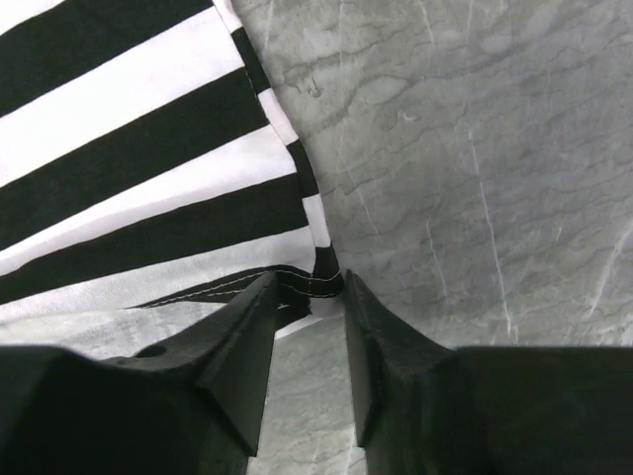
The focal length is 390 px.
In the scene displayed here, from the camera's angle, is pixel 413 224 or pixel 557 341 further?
pixel 557 341

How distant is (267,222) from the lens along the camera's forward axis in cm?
14.3

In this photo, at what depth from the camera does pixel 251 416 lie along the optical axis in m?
0.10

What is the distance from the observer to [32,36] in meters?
0.12

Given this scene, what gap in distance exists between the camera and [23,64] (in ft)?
0.40

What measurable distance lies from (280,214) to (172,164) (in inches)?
1.63

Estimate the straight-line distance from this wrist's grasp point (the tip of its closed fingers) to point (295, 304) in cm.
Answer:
1.3

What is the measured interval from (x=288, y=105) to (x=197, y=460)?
0.11 meters

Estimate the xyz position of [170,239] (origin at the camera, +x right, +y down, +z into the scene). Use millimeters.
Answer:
(-57, 2, 144)

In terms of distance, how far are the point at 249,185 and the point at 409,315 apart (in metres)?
0.08

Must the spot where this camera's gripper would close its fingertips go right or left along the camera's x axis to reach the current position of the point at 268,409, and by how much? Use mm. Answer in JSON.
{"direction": "left", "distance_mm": 20}

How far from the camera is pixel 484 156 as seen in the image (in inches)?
5.49

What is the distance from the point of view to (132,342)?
16.3 centimetres

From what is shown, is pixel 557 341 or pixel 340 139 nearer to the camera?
pixel 340 139

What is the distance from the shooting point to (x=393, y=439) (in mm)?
61

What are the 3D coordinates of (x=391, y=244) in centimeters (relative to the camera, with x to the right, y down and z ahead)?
(2.6, 0.4, 15.1)

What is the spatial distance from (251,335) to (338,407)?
0.324 feet

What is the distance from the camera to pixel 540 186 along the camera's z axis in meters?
0.14

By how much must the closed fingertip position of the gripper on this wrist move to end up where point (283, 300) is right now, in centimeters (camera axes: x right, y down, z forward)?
(-1.1, 0.7, 0.7)

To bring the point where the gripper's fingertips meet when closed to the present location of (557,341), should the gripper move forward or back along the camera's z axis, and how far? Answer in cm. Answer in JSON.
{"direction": "forward", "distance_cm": 1.9}

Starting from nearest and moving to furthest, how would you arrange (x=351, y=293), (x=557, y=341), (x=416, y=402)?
(x=416, y=402), (x=351, y=293), (x=557, y=341)

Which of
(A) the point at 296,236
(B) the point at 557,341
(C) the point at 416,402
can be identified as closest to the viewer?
(C) the point at 416,402

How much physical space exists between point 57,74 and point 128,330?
3.88 inches

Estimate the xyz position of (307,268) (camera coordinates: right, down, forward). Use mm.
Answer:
(-7, 13, 150)

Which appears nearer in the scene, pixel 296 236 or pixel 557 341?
pixel 296 236

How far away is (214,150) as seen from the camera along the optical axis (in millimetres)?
135

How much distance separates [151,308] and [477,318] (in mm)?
134
